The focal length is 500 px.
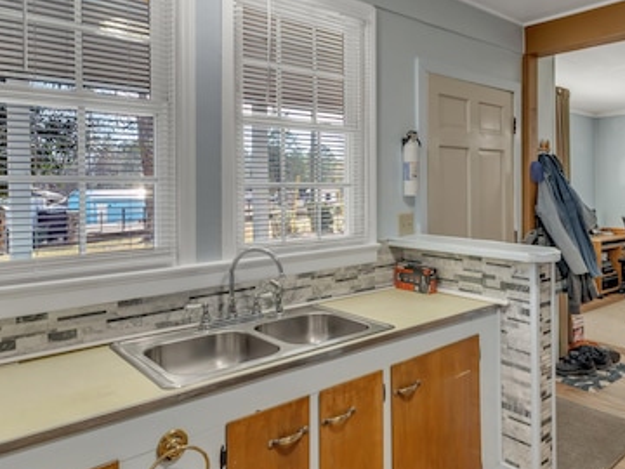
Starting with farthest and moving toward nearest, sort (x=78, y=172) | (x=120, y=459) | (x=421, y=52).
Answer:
(x=421, y=52)
(x=78, y=172)
(x=120, y=459)

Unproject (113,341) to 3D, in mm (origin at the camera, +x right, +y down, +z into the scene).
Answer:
(-657, 358, 1898)

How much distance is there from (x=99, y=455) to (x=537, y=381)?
159 centimetres

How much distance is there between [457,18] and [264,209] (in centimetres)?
168

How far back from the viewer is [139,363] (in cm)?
164

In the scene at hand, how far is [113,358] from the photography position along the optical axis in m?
1.73

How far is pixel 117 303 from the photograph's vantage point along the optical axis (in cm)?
192

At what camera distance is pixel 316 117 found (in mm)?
2364

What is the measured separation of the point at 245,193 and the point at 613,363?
10.3 feet

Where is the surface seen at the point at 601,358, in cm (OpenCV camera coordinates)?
(220, 95, 353)

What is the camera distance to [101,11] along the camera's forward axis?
187 cm

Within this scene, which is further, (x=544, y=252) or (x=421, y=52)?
(x=421, y=52)

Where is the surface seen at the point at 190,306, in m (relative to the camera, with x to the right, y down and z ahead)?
(-0.44, 0.27, 2.03)

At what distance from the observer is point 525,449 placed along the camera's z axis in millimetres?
2082

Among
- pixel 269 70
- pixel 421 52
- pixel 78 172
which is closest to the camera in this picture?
pixel 78 172

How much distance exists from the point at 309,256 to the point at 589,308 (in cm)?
424

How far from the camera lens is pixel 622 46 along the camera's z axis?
3.52m

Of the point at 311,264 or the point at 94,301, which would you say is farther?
the point at 311,264

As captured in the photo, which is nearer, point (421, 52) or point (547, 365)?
point (547, 365)

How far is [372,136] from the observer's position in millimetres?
2496

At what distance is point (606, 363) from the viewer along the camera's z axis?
11.5ft

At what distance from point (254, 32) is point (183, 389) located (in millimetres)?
1483

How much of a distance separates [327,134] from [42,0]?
1184 mm
